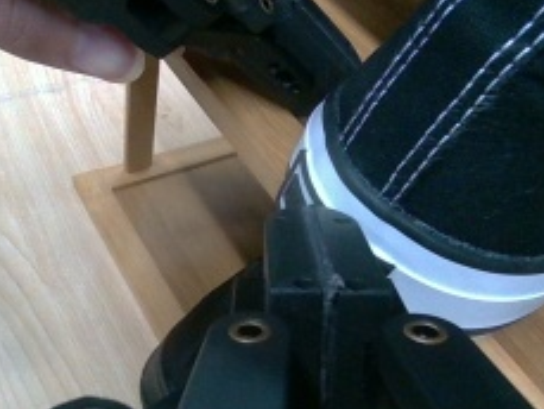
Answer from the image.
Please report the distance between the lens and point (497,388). Around 6.1 centimeters.
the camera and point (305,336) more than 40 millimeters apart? Yes.
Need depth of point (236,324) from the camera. Around 7.5 centimeters.
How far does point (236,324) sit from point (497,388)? Around 3.5 centimeters.
